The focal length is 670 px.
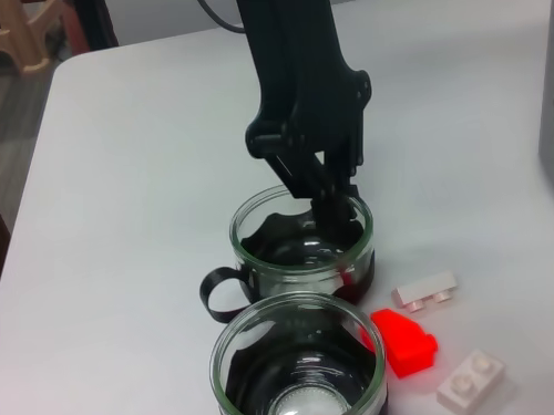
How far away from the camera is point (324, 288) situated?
351 millimetres

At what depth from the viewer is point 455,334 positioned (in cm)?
34.1

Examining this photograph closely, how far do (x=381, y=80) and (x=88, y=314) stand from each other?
0.30m

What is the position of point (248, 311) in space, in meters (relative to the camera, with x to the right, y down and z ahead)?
(-0.013, 0.049, 0.313)

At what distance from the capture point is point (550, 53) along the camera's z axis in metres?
0.36

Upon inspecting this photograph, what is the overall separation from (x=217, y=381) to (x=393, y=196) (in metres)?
0.19

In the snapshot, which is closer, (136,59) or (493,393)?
(493,393)

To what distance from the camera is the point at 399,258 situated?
388 millimetres

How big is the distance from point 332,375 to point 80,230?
215 mm

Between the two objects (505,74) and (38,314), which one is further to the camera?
(505,74)

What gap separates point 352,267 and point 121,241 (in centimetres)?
16.7

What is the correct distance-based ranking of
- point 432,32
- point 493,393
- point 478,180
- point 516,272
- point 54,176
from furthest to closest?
point 432,32
point 54,176
point 478,180
point 516,272
point 493,393

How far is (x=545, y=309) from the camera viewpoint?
0.34 m

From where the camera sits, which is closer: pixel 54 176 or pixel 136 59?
pixel 54 176

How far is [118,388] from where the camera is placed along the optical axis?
0.35 m

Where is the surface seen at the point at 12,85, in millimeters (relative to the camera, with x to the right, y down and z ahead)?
(-887, -410, 2271)

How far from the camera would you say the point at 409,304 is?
35.5 cm

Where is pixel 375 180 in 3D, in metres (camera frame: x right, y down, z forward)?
(0.065, -0.018, 0.446)

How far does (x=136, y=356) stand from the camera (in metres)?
0.36

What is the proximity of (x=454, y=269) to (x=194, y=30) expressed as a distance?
1.675ft

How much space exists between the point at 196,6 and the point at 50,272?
436mm

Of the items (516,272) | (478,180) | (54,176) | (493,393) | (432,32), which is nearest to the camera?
(493,393)

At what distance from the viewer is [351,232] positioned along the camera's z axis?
0.38 metres
